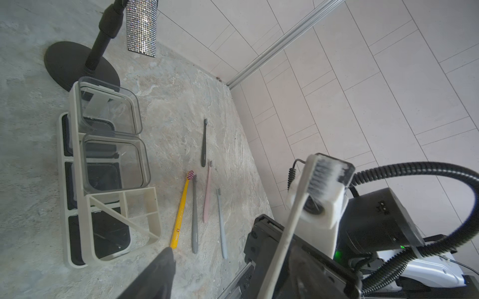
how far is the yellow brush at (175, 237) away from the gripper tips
11.8 in in a straight line.
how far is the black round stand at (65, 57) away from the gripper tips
16.4 in in a straight line.
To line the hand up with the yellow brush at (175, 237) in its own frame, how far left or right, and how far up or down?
Move 4.7 in to the left and 8.2 in down.
